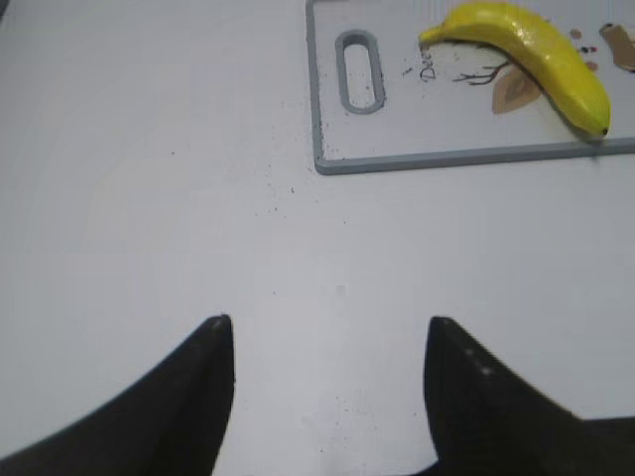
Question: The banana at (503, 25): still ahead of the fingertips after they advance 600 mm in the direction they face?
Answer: no

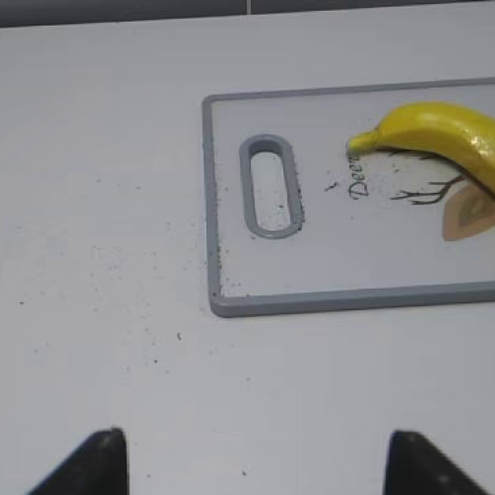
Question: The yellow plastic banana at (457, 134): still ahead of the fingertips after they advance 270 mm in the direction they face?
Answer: yes

